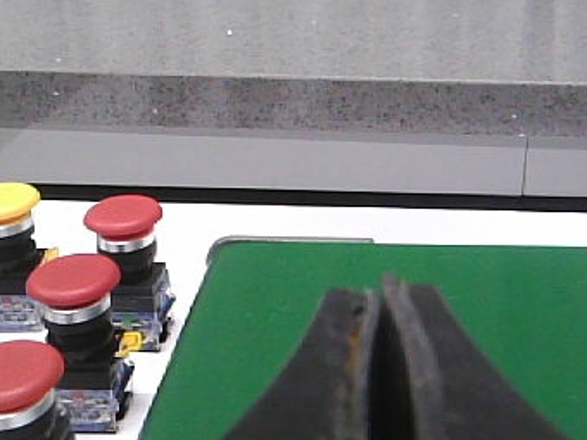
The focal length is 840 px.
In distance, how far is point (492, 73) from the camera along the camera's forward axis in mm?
564

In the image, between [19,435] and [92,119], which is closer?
[19,435]

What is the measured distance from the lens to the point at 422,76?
1.835ft

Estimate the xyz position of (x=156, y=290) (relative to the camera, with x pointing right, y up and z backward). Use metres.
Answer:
(-0.070, -0.036, -0.450)

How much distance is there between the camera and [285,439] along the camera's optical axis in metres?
0.079

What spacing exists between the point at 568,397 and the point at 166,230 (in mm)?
336

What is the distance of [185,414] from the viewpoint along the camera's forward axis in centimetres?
30.6

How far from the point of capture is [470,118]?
1.841 feet

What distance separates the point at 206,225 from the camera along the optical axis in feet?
1.923

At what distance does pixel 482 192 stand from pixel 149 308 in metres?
0.264

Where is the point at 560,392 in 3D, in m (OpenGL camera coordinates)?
(0.097, -0.063, -0.307)

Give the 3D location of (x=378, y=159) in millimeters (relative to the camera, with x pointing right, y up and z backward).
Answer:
(60, 42, -593)

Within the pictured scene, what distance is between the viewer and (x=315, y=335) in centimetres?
10.5

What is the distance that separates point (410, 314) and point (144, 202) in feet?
1.145

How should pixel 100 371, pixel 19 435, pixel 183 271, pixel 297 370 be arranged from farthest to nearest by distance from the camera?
pixel 183 271 → pixel 100 371 → pixel 19 435 → pixel 297 370

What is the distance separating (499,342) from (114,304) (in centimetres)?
20.6

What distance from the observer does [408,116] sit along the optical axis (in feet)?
1.860

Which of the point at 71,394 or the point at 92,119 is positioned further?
the point at 92,119

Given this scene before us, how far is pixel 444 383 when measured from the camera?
0.294 feet

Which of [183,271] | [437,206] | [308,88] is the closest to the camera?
[183,271]

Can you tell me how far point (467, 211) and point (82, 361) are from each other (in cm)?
30.0

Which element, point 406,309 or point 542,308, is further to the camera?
point 542,308

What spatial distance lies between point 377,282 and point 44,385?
0.470 ft
